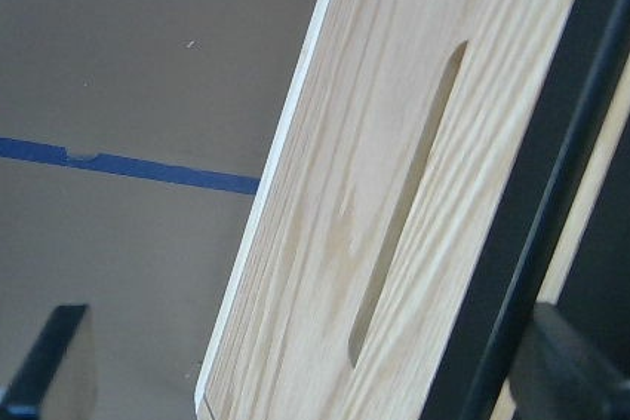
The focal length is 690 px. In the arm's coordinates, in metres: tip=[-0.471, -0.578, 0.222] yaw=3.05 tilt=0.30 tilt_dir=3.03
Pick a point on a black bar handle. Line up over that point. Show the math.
Black bar handle: at (571, 143)
Going straight down, the gripper lands at: (154, 145)
Offset right in the picture ≈ 0.038 m
Offset up in the picture ≈ 0.047 m
Picture right, in the arm's axes = (cos(yaw), sin(yaw)) = (cos(3.05), sin(3.05)) = (-0.996, 0.091)
Picture up, in the arm's axes = (-sin(yaw), cos(yaw)) = (-0.091, -0.996)
Move = offset right × picture right + offset up × picture up = 0.038 × (-0.996, 0.091) + 0.047 × (-0.091, -0.996) = (-0.042, -0.043) m
Target = tip + move = (-0.471, -0.578) + (-0.042, -0.043) = (-0.513, -0.621) m
Length of the move = √((-0.042)² + (-0.043)²) = 0.060 m
Lined up before the move (within 0.02 m)? 0.060 ≥ 0.02, so no
